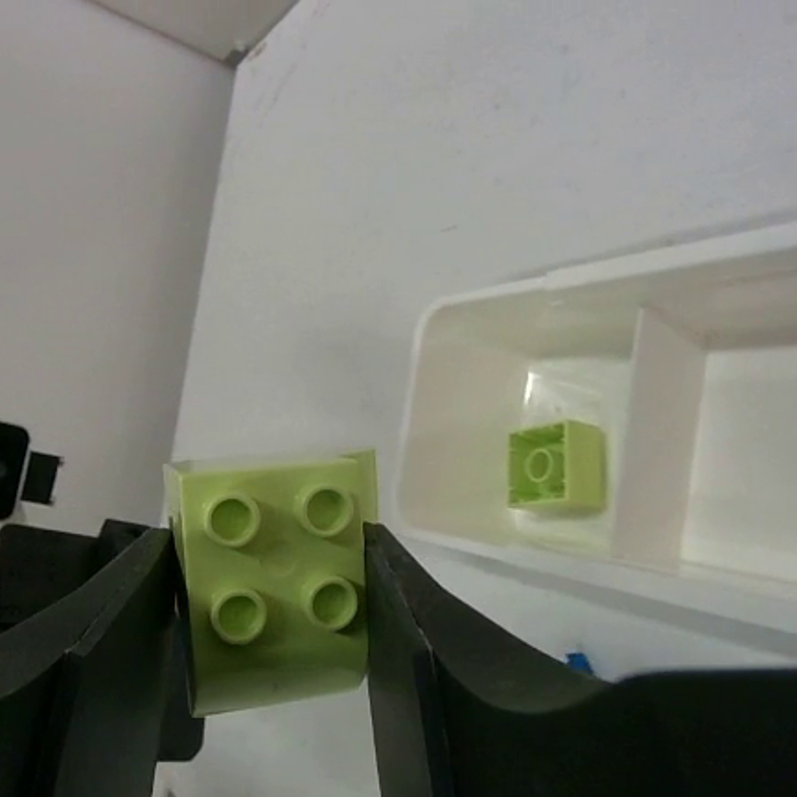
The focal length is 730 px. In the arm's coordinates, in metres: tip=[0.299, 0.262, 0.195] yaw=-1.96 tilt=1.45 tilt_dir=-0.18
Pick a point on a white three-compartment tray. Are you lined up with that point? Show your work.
White three-compartment tray: at (724, 358)
Where the gripper would land if it went straight down: (628, 602)
Offset right in the image ≈ 0.019 m
Offset up in the image ≈ 0.086 m
Image right, in the arm's axes = (cos(yaw), sin(yaw)) = (cos(-1.96), sin(-1.96)) = (-0.379, -0.925)
Image up, in the arm's axes = (-sin(yaw), cos(yaw)) = (0.925, -0.379)
Move = offset right · image right + offset up · image up = 0.019 · (-0.379, -0.925) + 0.086 · (0.925, -0.379) = (0.072, -0.050) m
Goal = tip + move = (0.299, 0.262) + (0.072, -0.050) = (0.371, 0.212) m
Length of the move = √(0.072² + (-0.050)²) = 0.088 m
Lined up (within 0.02 m)? 0.088 ≥ 0.02, so no
